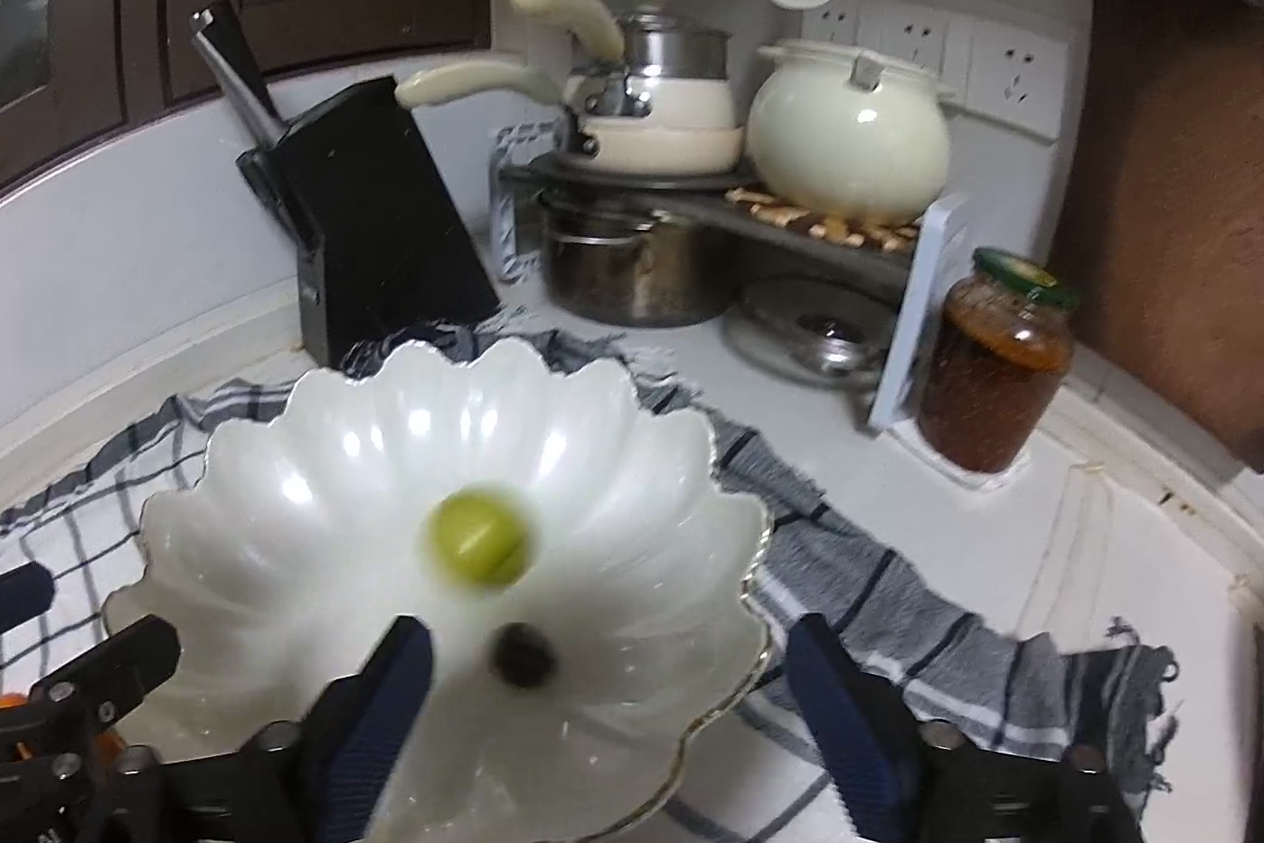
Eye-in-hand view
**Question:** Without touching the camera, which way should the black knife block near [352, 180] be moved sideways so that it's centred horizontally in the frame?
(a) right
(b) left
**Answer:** a

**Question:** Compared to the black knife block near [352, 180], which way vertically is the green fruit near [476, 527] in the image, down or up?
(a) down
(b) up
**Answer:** a

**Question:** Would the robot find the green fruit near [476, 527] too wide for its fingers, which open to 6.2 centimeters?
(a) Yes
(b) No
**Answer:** b

